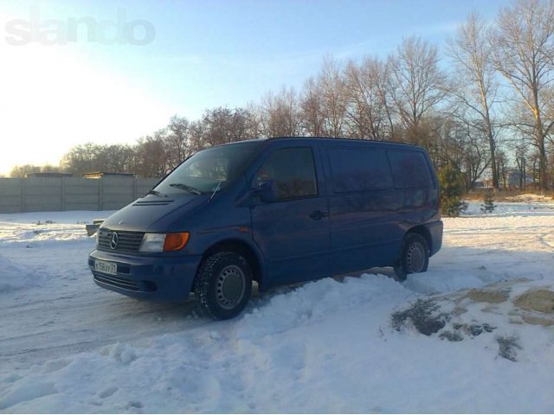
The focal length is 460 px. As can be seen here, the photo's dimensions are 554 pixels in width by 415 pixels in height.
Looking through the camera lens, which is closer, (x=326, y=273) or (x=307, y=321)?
(x=307, y=321)

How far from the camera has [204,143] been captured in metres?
49.0

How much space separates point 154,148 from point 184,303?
2093 inches

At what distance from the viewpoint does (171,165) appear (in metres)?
53.6

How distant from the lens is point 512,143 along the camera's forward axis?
53406 millimetres

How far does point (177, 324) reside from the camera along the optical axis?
4.96m

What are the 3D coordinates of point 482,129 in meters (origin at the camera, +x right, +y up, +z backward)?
(23.04, 8.78, -52.06)

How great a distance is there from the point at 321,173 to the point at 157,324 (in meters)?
2.70

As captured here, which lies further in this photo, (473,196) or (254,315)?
(473,196)

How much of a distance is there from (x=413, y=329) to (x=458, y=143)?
4860 cm

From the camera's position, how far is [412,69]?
48.0 meters

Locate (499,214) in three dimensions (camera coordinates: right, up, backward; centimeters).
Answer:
(1025, -34, -2136)

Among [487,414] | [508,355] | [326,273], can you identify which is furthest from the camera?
[326,273]

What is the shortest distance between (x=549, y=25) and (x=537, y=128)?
1026 centimetres

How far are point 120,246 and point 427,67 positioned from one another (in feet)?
158

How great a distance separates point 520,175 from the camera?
233ft

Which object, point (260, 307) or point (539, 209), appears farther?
point (539, 209)

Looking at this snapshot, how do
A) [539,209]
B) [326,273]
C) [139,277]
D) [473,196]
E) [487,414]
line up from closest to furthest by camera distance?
[487,414]
[139,277]
[326,273]
[539,209]
[473,196]

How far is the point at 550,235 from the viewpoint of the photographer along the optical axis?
38.3 ft

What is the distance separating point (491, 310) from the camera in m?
4.16

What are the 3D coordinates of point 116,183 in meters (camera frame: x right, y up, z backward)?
(-12.68, 1.88, -36.69)

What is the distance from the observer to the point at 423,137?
44.0 metres

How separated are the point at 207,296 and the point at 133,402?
1.81 m
